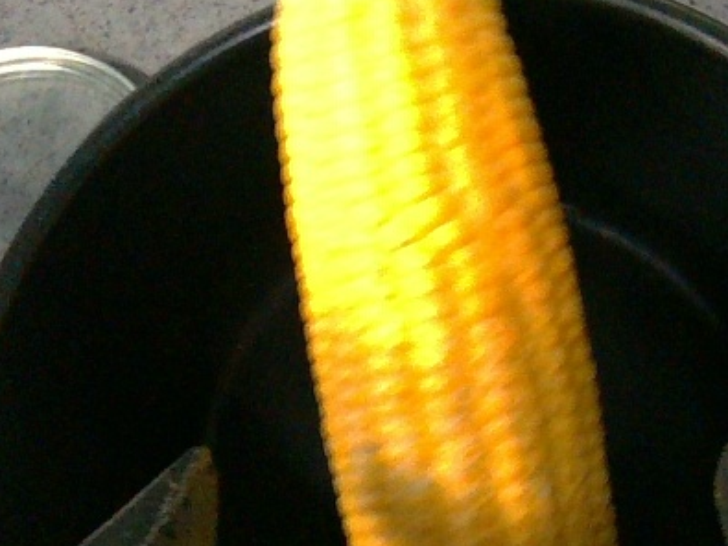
Which way should the gripper move sideways to bump into the lid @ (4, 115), left or right, from the camera's view? left
To keep a tool well away from the lid, on which side of the corn should it wait, right or left in the image? right
